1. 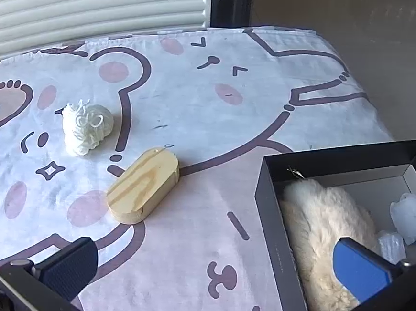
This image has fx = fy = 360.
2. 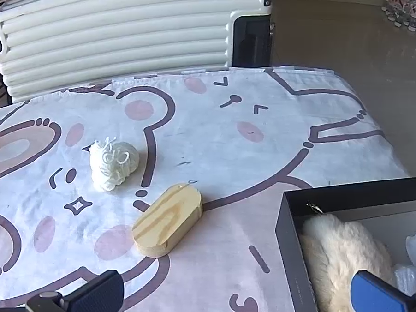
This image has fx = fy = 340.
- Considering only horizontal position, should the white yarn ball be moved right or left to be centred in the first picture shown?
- Right.
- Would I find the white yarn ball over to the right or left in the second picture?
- Left.
